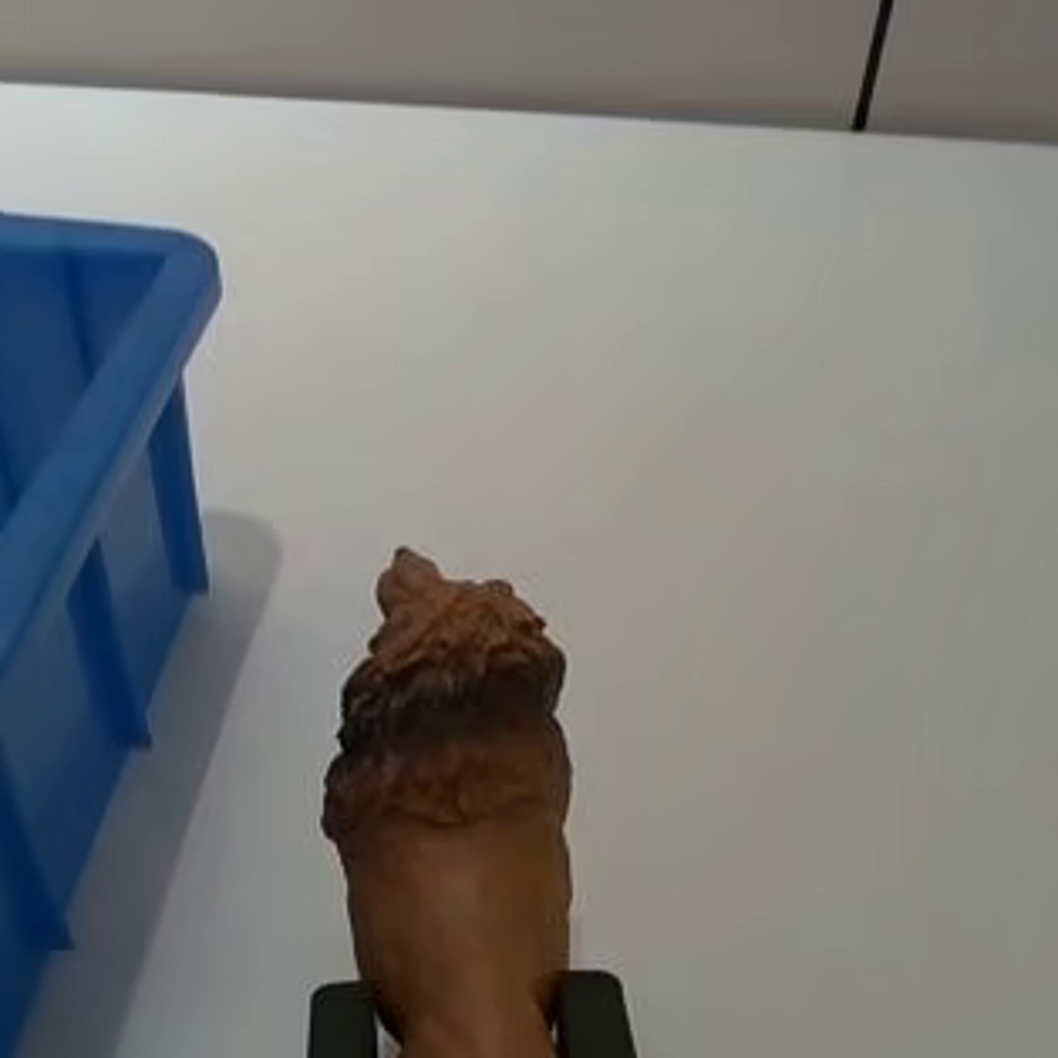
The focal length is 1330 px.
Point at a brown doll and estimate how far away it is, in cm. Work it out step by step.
Pixel: (446, 796)
Edge pixels: (352, 921), (567, 921)
Apparent span = 567 - 352 = 215 px
Physical span ≈ 2.8 cm
Distance from the camera = focal length × physical span / apparent span = 1330 × 2.8 / 215 = 17.3 cm
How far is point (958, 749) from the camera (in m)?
0.261
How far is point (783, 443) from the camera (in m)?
0.336
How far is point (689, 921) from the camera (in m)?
0.232
